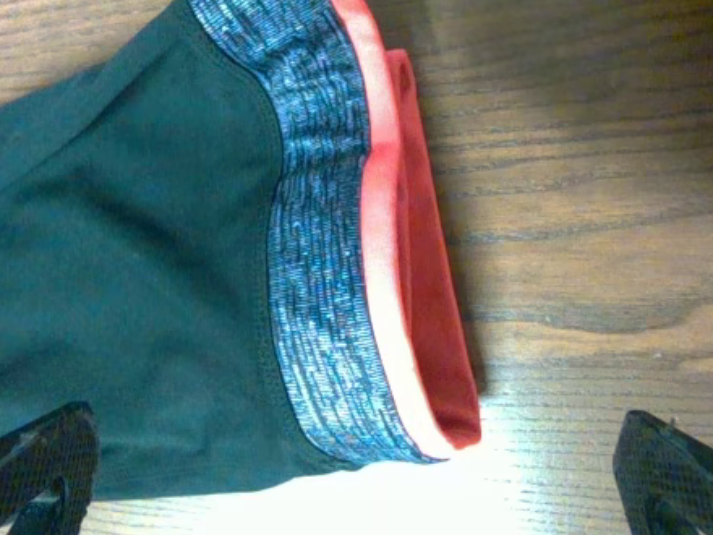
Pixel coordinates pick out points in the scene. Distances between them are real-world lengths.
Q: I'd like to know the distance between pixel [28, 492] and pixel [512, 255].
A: Best guess: 167 mm.
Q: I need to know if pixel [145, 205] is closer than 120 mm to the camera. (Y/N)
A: N
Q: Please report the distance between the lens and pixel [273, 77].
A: About 184 mm from the camera.
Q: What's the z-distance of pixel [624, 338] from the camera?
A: It's roughly 192 mm from the lens.
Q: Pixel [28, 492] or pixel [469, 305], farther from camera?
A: I'd go with pixel [469, 305].
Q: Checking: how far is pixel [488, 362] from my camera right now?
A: Roughly 205 mm from the viewpoint.
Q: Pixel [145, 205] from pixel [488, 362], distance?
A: My estimate is 151 mm.
